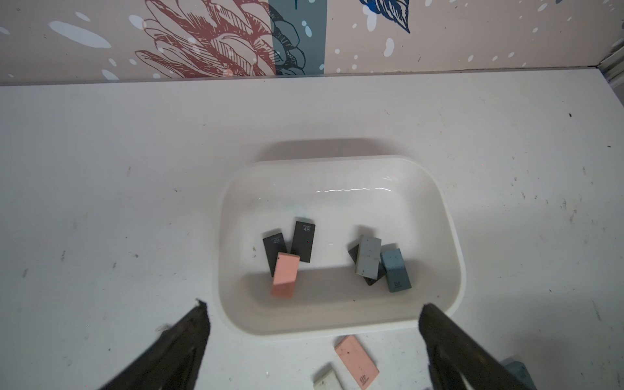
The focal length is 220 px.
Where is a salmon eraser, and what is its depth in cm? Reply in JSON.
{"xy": [354, 356], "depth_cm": 23.5}
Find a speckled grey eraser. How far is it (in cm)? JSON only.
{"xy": [367, 266], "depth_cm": 25.4}
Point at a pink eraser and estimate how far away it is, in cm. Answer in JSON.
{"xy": [287, 266], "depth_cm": 24.8}
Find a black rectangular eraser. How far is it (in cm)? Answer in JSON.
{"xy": [304, 229], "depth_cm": 27.4}
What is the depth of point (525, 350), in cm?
25.3
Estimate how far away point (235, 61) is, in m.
0.38
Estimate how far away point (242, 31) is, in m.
0.34
